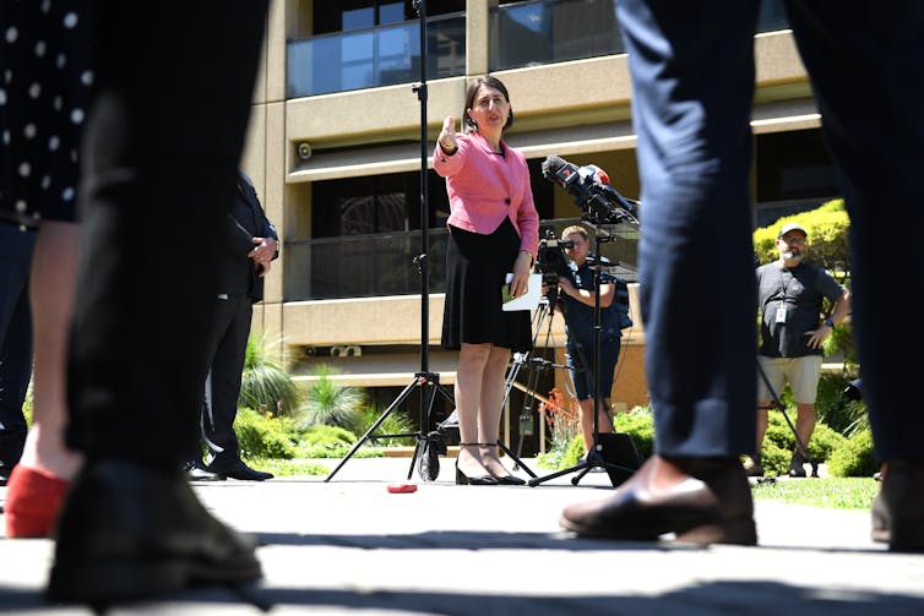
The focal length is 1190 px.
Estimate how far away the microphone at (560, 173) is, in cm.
630.1
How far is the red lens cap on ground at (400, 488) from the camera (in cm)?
450.0
